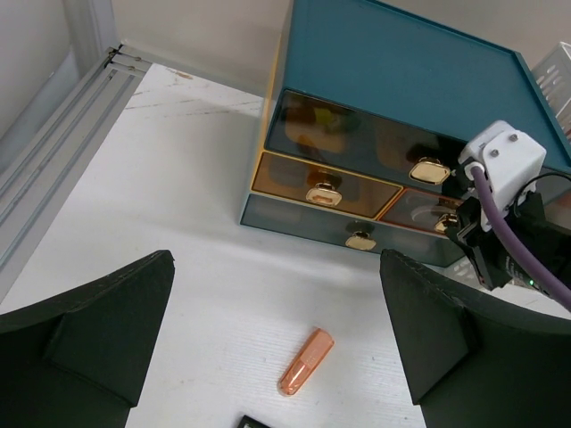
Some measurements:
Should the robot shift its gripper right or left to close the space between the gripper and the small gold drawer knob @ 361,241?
right
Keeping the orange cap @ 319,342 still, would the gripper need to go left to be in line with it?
No
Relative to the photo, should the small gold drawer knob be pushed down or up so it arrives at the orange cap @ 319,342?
down
